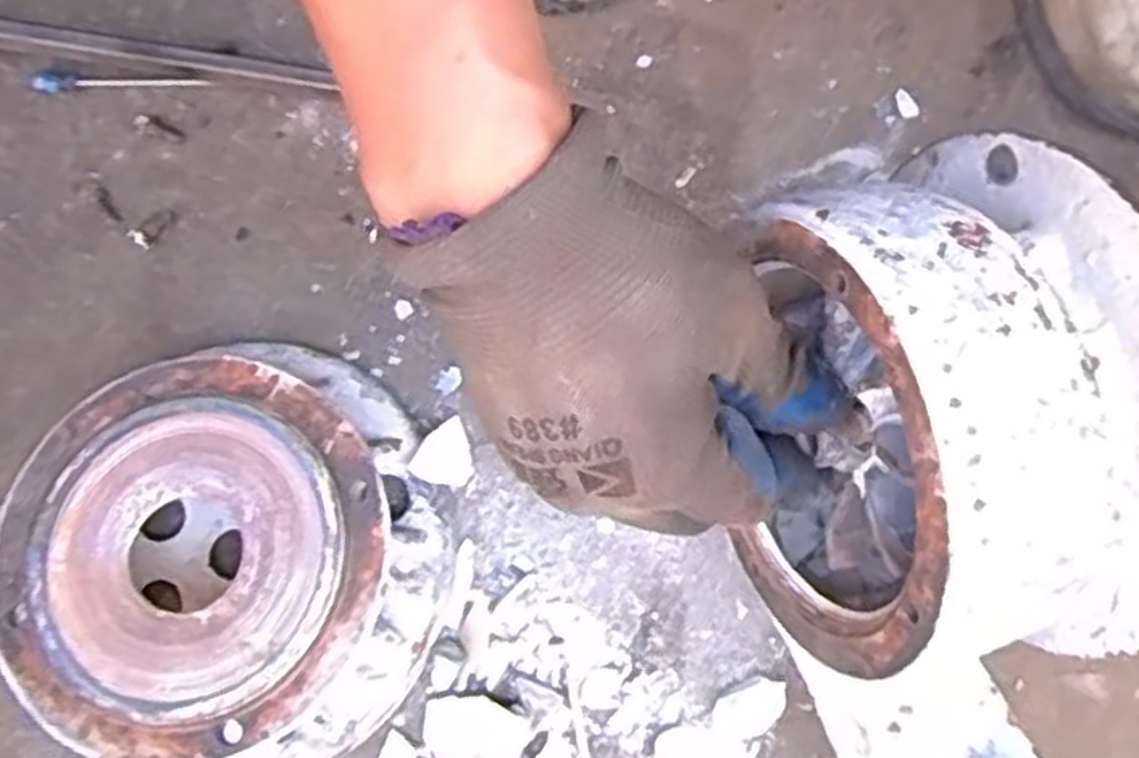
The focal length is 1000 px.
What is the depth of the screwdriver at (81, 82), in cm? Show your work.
Edge pixels: (29, 81), (212, 81)
Real span across the line of sight ≈ 8.4 cm
Apparent span = 212 - 29 = 183 px
Depth = focal length * real span / apparent span = 1000 * 8.4 / 183 = 45.9 cm
